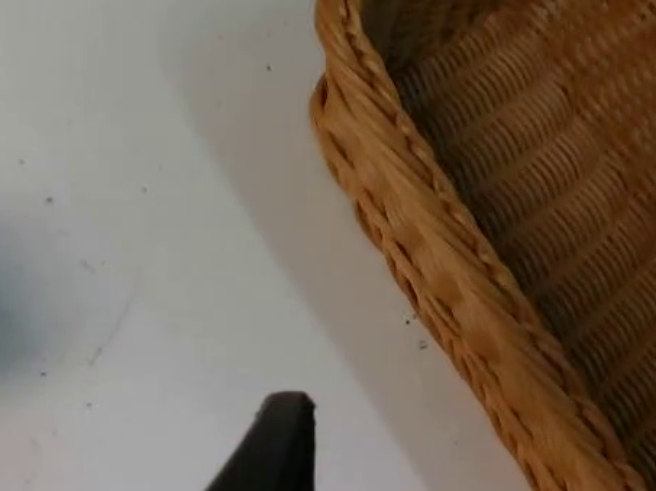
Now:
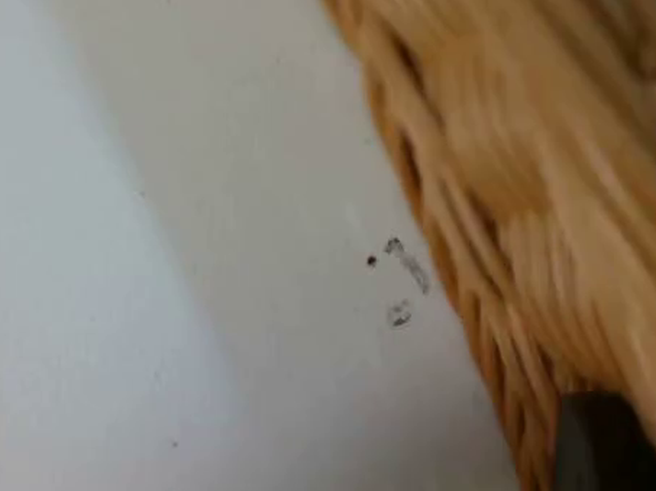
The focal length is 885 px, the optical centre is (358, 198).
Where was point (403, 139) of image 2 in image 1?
[410, 279]
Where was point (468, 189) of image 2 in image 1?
[437, 294]
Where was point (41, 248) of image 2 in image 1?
[282, 331]
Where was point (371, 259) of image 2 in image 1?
[402, 331]
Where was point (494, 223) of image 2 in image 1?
[449, 306]
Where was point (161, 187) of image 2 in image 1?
[319, 306]
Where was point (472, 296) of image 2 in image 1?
[445, 338]
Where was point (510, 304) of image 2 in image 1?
[459, 337]
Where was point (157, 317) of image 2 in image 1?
[324, 356]
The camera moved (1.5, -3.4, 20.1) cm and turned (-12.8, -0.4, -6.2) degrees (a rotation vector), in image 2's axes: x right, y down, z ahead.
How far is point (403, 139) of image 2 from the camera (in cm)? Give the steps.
Same point in image 1: (410, 279)
Lens distortion: small
With the camera's turn undone = (410, 279) rotated by (12.8, 0.4, 6.2) degrees = (418, 86)
Disparity in y = 86 − 139 = -53 px
Pixels from centre = 86 − 198 = -112 px
Depth = (focal length × move down − pixels from centre × move ahead) ÷ disparity = (885 × (-3.4) − (-112) × 20.1) ÷ (-53) = (-3009 − (-2251.2)) ÷ (-53) = -757.8 ÷ (-53) = 14.3 cm
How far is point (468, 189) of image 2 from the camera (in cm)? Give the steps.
Same point in image 1: (437, 294)
Lens distortion: small
With the camera's turn undone = (437, 294) rotated by (12.8, 0.4, 6.2) degrees = (443, 104)
Disparity in y = 104 − 189 = -85 px
Pixels from centre = 104 − 198 = -94 px
Depth = (focal length × move down − pixels from centre × move ahead) ÷ disparity = (885 × (-3.4) − (-94) × 20.1) ÷ (-85) = (-3009 − (-1889.4)) ÷ (-85) = -1119.6 ÷ (-85) = 13.2 cm
